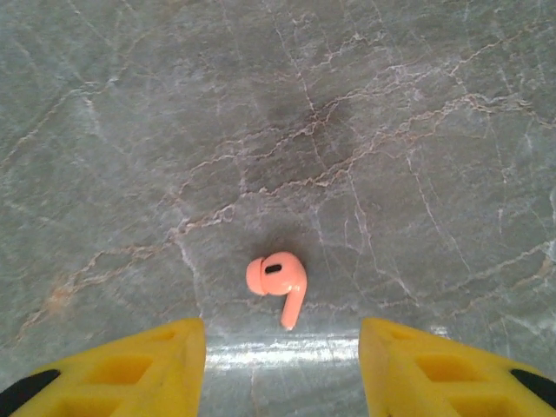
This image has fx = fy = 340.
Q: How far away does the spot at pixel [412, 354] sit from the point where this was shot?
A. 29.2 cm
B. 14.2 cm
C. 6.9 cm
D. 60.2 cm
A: C.
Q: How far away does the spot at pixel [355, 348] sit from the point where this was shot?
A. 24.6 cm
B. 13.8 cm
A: B.
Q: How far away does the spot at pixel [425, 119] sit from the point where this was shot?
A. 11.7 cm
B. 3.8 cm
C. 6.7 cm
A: A.
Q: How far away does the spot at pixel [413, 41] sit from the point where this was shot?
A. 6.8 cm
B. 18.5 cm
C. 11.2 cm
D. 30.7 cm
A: C.
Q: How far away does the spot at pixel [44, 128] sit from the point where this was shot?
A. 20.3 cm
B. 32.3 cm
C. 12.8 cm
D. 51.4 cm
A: C.
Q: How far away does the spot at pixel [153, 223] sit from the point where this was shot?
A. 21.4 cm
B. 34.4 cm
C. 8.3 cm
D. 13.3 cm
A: D.
